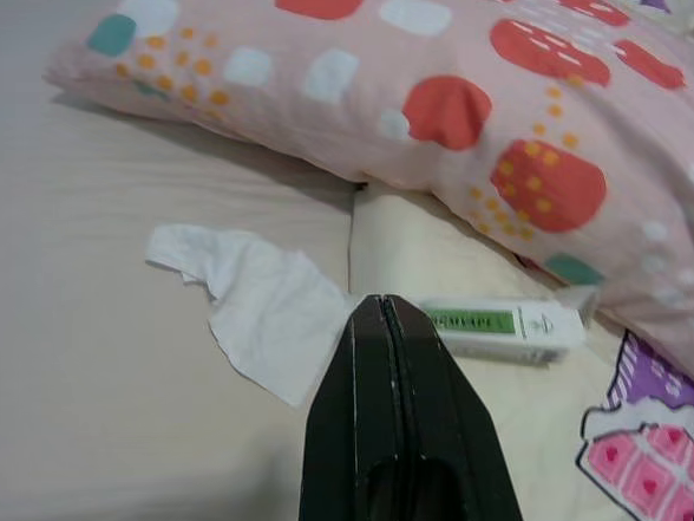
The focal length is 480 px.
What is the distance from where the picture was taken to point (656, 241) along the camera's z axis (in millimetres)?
312

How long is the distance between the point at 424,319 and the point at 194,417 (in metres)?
0.266

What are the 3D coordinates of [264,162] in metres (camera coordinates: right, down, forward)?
(-0.078, -0.094, 0.465)

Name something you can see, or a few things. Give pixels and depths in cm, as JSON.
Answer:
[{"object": "green label", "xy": [497, 326], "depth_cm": 31.0}]

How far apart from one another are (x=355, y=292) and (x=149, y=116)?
0.284m

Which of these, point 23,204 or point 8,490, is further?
point 23,204

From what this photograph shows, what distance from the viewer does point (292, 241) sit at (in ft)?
1.341

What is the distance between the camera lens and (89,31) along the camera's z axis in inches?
17.04

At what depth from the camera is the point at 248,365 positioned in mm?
335

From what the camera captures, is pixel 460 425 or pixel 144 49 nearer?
pixel 460 425

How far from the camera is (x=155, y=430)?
31.1cm

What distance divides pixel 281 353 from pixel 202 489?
0.096m

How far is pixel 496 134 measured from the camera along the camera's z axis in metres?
0.324

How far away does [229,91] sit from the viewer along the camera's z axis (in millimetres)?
386

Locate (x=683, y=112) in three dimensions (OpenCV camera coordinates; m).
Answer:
(0.233, -0.102, 0.333)

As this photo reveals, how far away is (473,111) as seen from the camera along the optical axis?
1.074 ft

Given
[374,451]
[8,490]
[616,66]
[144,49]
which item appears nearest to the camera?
[374,451]

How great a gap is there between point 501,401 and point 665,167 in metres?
0.183
